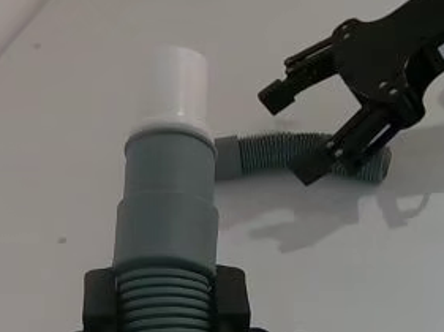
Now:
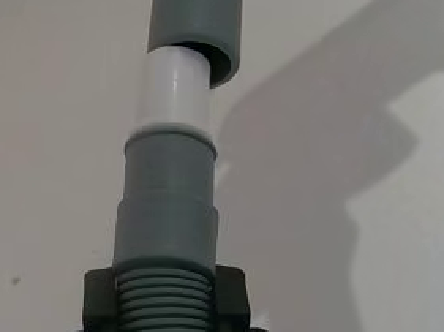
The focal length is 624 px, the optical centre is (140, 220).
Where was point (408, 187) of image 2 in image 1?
out of view
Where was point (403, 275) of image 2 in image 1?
out of view
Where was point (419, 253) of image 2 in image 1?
out of view
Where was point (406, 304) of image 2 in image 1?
out of view
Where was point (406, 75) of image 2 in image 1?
out of view
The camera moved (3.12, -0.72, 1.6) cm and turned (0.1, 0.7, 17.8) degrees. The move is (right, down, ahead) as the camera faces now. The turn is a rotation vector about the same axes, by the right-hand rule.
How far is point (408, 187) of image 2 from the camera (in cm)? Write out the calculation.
Same point in image 1: out of view, so can't triangulate
Depth by eye ≈ 35.4 cm
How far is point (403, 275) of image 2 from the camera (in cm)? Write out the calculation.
Same point in image 1: out of view, so can't triangulate
Depth by eye ≈ 32.1 cm
